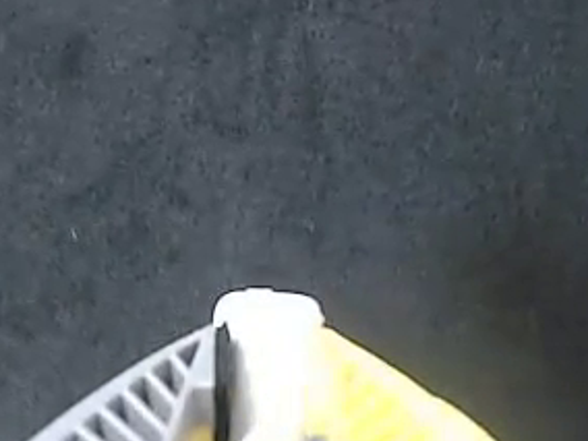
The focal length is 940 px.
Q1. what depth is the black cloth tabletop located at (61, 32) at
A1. Its depth is about 240 millimetres.

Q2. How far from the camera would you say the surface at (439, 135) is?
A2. I'd estimate 225 millimetres.

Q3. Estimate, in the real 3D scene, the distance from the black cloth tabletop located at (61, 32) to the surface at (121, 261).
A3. Best guess: 63 millimetres.

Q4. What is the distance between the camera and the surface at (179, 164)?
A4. It's about 230 millimetres away.

